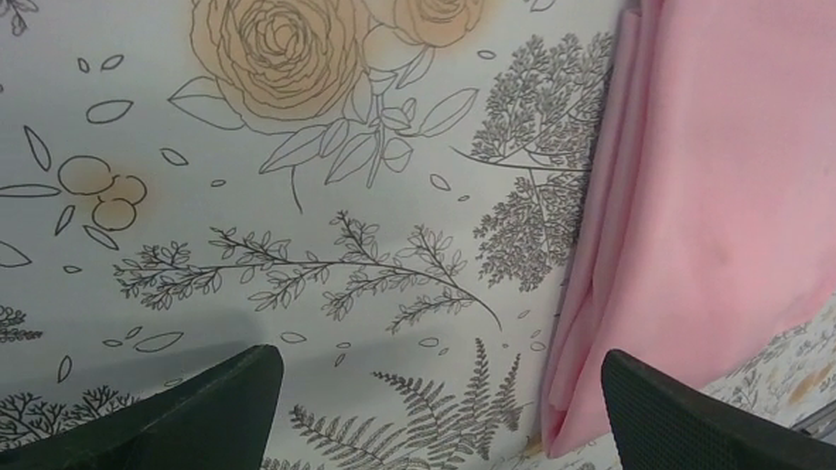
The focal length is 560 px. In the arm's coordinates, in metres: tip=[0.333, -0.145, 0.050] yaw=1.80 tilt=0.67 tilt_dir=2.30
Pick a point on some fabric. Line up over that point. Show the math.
Fabric: at (491, 176)
Spot straight below the gripper: (376, 303)
Gap right in the image ≈ 0.041 m
Gap up in the image ≈ 0.034 m
Image right, in the arm's axes = (cos(yaw), sin(yaw)) = (cos(1.80), sin(1.80)) = (-0.227, 0.974)
Image up, in the arm's axes = (-sin(yaw), cos(yaw)) = (-0.974, -0.227)
Move = gap right × image right + gap up × image up = 0.041 × (-0.227, 0.974) + 0.034 × (-0.974, -0.227) = (-0.042, 0.032) m
New position = tip + move = (0.333, -0.145) + (-0.042, 0.032) = (0.291, -0.113) m
Distance to move = √((-0.042)² + 0.032²) = 0.053 m
Lined up before moving (within 0.02 m)? 0.053 ≥ 0.02, so no
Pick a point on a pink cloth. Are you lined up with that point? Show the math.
Pink cloth: at (750, 162)
Spot straight below the gripper: (376, 303)
Gap right in the image ≈ 0.155 m
Gap up in the image ≈ 0.021 m
Image right, in the arm's axes = (cos(yaw), sin(yaw)) = (cos(1.80), sin(1.80)) = (-0.227, 0.974)
Image up, in the arm's axes = (-sin(yaw), cos(yaw)) = (-0.974, -0.227)
Move = gap right × image right + gap up × image up = 0.155 × (-0.227, 0.974) + 0.021 × (-0.974, -0.227) = (-0.056, 0.146) m
New position = tip + move = (0.333, -0.145) + (-0.056, 0.146) = (0.277, 0.001) m
Distance to move = √((-0.056)² + 0.146²) = 0.156 m
Lined up (within 0.02 m)? 0.156 ≥ 0.02, so no
